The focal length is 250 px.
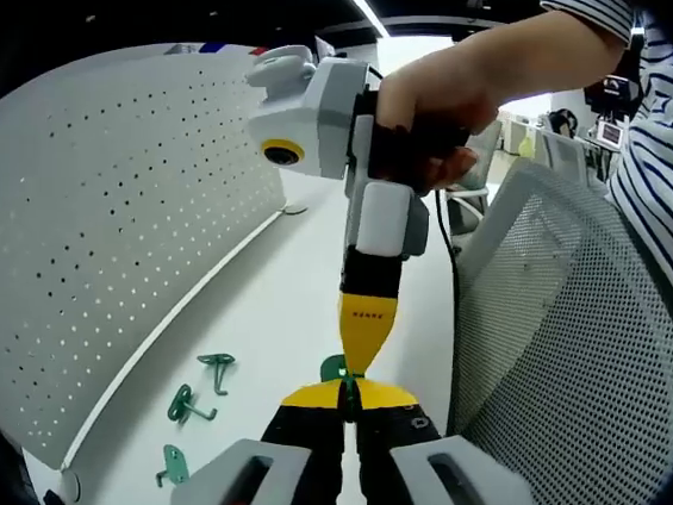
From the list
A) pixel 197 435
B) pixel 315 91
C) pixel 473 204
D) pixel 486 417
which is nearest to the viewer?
pixel 315 91

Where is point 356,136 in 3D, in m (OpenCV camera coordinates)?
(0.009, -0.056, 0.113)

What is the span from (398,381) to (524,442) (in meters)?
0.13

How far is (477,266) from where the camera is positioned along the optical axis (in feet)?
0.93

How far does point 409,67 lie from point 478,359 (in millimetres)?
240

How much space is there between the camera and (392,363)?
21.6 cm

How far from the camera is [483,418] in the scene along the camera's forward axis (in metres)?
0.14

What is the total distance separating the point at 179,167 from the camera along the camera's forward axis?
0.31 m

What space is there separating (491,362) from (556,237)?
0.13 metres

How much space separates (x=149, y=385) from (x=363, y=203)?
1.052ft

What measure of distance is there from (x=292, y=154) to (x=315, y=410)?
137 millimetres

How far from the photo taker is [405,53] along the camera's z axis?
3935 mm

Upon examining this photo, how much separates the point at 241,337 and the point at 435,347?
21.6 cm

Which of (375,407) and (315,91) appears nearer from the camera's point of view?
(375,407)

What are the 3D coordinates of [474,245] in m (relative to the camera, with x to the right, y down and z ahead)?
(0.185, -0.010, 0.302)

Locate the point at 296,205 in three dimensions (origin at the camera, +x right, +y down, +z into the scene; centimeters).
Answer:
(-9.6, -11.2, 58.7)

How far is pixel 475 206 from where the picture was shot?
1.12m

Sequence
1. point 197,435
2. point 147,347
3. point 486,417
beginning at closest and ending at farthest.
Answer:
point 486,417
point 197,435
point 147,347

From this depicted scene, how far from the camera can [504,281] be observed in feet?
0.72

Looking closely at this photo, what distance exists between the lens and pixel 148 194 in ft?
0.87

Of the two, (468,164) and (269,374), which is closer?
(468,164)

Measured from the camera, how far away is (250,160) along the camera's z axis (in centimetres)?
45.3

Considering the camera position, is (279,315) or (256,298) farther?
(256,298)
